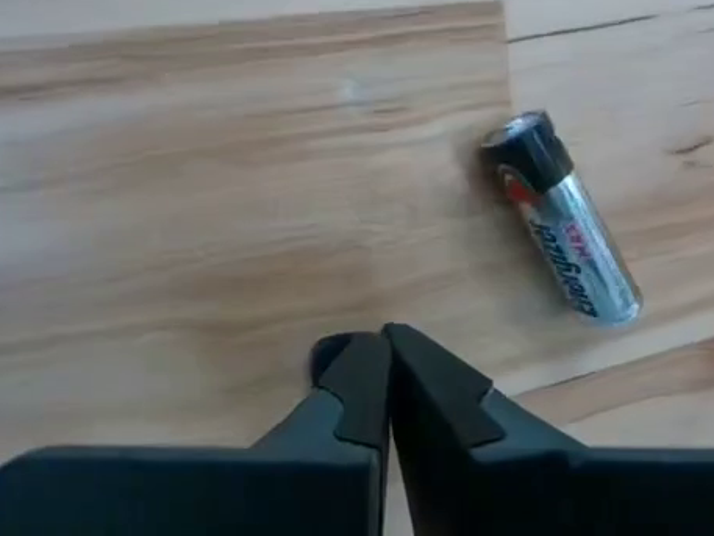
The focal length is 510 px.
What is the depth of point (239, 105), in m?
0.093
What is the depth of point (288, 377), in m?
0.104
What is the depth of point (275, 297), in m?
0.100
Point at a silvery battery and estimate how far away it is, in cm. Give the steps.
Location: (561, 236)
Edge pixels: (507, 120), (613, 324)
Apparent span = √((613 − 507)² + (324 − 120)²) = 230 px
Real span ≈ 5.1 cm
Distance from the camera = focal length × real span ÷ apparent span = 510 × 5.1 ÷ 230 = 11.3 cm
